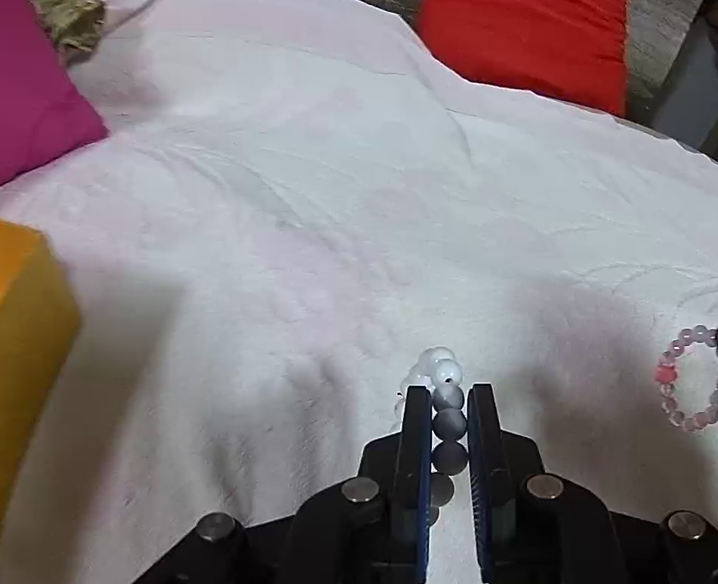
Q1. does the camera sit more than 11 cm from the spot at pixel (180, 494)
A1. yes

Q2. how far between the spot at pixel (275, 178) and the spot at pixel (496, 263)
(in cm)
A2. 17.2 cm

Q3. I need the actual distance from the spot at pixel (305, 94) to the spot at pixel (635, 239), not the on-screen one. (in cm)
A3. 34.2 cm

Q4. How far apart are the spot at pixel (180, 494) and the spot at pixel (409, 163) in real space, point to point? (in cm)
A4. 30.0 cm

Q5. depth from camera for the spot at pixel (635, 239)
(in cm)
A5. 33.9 cm

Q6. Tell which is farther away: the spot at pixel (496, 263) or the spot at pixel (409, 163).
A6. the spot at pixel (409, 163)

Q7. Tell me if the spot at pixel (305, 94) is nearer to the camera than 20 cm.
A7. no

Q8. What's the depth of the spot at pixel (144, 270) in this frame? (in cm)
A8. 25.3 cm

